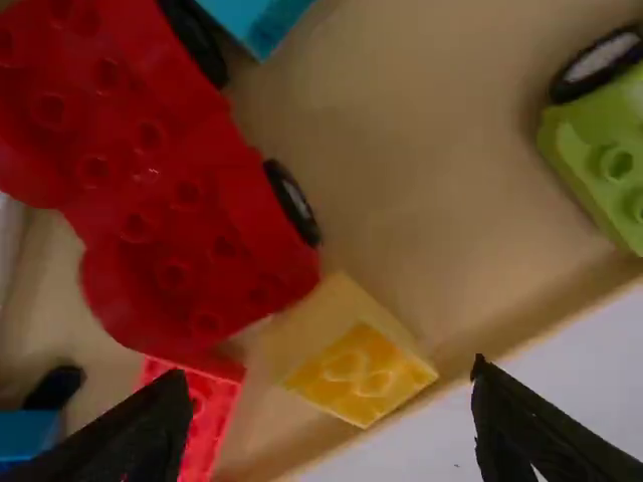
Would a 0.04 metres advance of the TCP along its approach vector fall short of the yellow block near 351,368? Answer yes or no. No.
